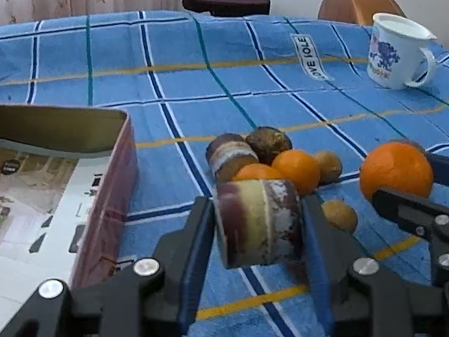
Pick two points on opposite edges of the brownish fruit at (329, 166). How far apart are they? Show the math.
True span ≈ 2.5 cm
Edges: (326, 150), (332, 182)
Span in the image = sqrt((332 - 326)^2 + (182 - 150)^2) = 33 px
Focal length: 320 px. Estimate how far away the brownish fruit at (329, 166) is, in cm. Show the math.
Depth = focal length * true span / span in the image = 320 * 2.5 / 33 = 24.2 cm
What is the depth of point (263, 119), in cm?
32.9
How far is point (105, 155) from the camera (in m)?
0.238
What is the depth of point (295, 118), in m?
0.339
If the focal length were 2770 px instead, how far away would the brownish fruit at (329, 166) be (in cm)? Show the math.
Depth = focal length * true span / span in the image = 2770 * 2.5 / 33 = 209.8 cm
